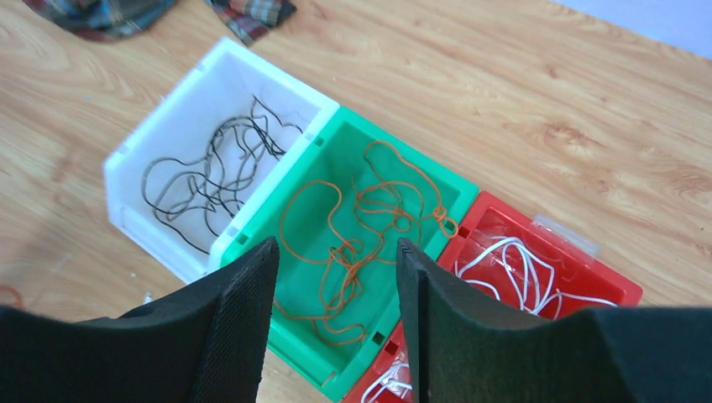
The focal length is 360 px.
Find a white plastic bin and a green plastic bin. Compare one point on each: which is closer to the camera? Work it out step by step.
White plastic bin: pixel (233, 77), depth: about 31.6 cm
Green plastic bin: pixel (332, 365), depth: about 25.5 cm
Comparison: 25.5 < 31.6
Closer: green plastic bin
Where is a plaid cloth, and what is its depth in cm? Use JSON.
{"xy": [102, 20], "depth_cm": 38.7}
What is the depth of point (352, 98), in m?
0.368
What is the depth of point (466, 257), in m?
0.250
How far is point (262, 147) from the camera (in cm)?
34.3
